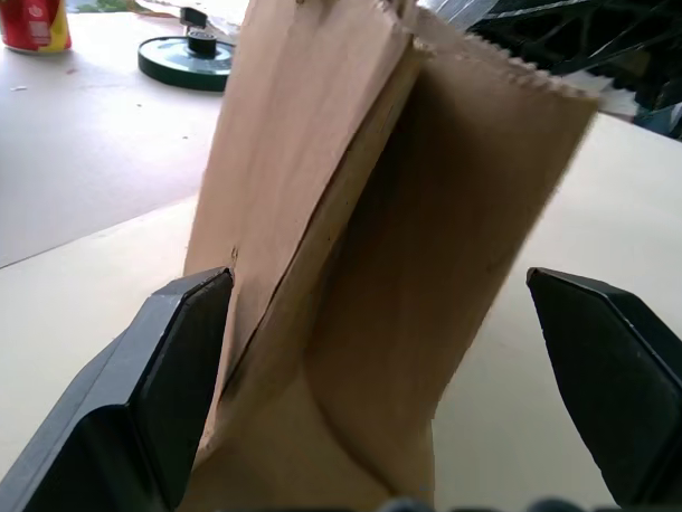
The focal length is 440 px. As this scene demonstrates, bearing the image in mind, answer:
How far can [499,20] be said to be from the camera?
0.293ft

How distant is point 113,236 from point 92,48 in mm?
303

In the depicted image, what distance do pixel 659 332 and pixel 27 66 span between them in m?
0.461

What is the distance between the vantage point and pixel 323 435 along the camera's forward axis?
0.115m

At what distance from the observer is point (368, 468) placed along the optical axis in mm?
116

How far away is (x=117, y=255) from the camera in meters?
0.209

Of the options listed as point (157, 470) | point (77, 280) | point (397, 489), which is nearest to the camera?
point (157, 470)

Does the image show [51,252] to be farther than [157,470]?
Yes

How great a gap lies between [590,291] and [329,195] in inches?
2.02

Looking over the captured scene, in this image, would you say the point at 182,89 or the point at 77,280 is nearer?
the point at 77,280

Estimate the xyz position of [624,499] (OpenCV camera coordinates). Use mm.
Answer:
(45, 39, 69)

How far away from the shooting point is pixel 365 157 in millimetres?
67

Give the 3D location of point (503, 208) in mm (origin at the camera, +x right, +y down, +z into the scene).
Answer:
(29, -8, 77)

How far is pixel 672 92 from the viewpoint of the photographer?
0.367ft

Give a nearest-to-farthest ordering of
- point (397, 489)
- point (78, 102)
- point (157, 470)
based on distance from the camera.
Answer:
point (157, 470)
point (397, 489)
point (78, 102)

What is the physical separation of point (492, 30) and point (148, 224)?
0.641 feet

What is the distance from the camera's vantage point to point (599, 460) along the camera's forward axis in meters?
0.075

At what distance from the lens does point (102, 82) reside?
36.8 cm

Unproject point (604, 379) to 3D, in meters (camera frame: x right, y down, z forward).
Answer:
(0.046, 0.021, 0.075)

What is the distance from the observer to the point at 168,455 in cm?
6.6

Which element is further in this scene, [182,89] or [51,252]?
[182,89]
